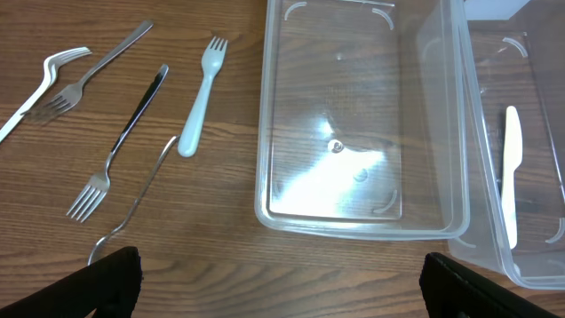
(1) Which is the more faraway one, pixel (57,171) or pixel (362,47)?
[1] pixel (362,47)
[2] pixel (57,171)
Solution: 1
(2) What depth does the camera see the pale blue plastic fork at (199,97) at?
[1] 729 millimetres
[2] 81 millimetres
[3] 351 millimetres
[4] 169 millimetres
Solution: 3
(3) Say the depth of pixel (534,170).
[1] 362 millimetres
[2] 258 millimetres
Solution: 1
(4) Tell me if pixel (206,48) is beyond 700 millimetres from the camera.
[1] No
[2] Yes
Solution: 1
